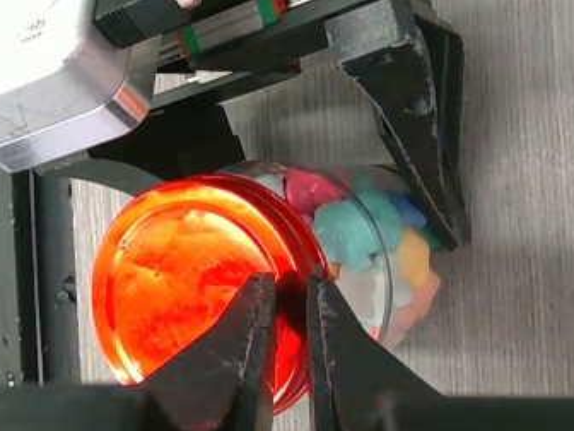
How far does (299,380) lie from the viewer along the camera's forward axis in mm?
148

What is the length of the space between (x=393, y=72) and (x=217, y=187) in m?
0.058

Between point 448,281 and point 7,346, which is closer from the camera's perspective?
point 448,281

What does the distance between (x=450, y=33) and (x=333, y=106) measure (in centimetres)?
7.1

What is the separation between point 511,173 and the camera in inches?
9.88

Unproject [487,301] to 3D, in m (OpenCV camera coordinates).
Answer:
(0.078, 0.033, 0.256)

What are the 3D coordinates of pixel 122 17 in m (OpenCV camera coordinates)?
(-0.030, -0.036, 0.124)

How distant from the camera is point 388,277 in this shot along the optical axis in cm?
20.8

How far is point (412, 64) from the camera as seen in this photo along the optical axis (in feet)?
0.570

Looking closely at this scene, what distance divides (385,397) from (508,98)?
0.194 meters

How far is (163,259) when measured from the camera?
16.2cm

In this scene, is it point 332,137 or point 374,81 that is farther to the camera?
point 332,137

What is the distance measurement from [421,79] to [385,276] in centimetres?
6.1

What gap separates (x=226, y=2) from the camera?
0.172 m

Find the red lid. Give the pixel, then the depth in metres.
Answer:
[190,288], 0.159 metres

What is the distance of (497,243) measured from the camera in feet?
0.833

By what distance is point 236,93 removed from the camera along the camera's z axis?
0.249 meters

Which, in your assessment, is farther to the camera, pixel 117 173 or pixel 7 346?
pixel 7 346
